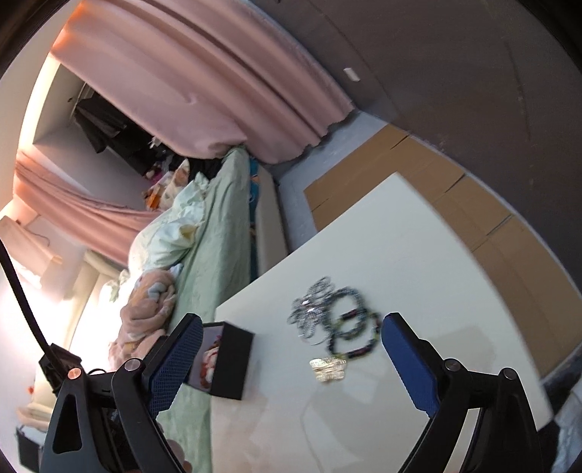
Q1. Is the spot at pixel (258, 273) less than 33 cm away from where the picture was taken?
A1. no

Q2. Is the spot at pixel (280, 276) less than 90 cm away from where the picture was taken?
A2. yes

Q3. Is the spot at pixel (438, 190) less than 41 cm away from where the picture was taken?
A3. no

